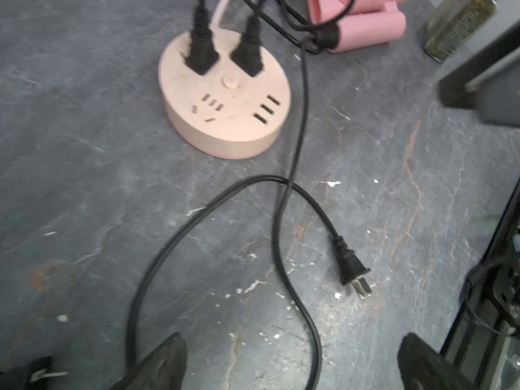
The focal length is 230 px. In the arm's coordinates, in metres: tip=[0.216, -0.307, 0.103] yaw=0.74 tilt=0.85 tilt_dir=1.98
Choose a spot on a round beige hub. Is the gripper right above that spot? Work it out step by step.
Round beige hub: at (223, 100)
Going straight down, the gripper lands at: (250, 318)
Gap right in the image ≈ -0.038 m
Gap up in the image ≈ 0.160 m
Image right, in the arm's axes = (cos(yaw), sin(yaw)) = (cos(0.74), sin(0.74)) = (0.738, 0.674)
Image up, in the arm's axes = (-sin(yaw), cos(yaw)) = (-0.674, 0.738)
Move = gap right * image right + gap up * image up = -0.038 * (0.738, 0.674) + 0.160 * (-0.674, 0.738) = (-0.136, 0.092) m
Goal = tip + move = (0.216, -0.307) + (-0.136, 0.092) = (0.080, -0.215) m
Distance to move = sqrt((-0.136)^2 + 0.092^2) = 0.164 m
Lined up (within 0.02 m)? 0.164 >= 0.02, so no
